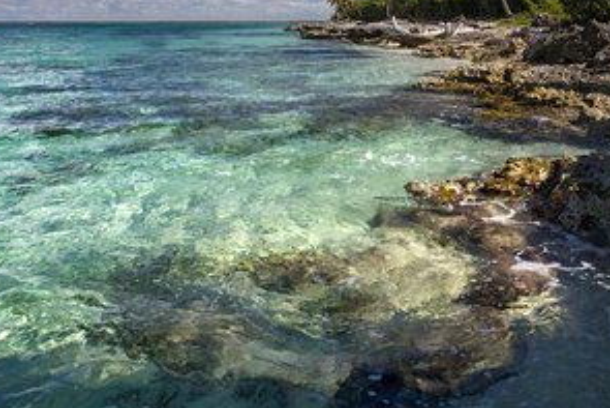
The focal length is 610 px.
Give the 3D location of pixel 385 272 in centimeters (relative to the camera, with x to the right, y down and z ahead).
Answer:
(110, 89, 847)

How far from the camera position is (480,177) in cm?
1272

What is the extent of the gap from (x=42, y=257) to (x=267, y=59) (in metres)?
42.6

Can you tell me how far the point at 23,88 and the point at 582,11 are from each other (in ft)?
125

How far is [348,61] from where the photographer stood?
146 feet

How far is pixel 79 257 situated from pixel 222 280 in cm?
237

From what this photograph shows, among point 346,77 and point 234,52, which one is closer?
point 346,77

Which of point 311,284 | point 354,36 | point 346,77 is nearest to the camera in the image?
point 311,284

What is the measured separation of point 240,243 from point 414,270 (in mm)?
2841

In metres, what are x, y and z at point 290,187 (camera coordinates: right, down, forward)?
(-0.28, -0.38, 12.66)

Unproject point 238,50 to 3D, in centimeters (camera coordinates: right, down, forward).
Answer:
(-698, -1635, 6407)

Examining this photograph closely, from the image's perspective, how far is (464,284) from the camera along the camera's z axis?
8.03 m

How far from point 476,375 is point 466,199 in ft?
18.2

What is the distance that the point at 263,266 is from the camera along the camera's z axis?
887 centimetres

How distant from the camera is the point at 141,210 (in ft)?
37.8

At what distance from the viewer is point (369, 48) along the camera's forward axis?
195 ft

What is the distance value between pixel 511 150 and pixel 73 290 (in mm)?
11018

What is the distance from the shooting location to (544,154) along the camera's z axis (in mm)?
14719

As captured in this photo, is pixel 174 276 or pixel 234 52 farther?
pixel 234 52

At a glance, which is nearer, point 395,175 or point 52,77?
point 395,175

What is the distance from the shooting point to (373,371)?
20.6ft

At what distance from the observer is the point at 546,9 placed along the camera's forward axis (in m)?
64.8

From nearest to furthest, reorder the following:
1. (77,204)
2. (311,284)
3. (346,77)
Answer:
(311,284), (77,204), (346,77)
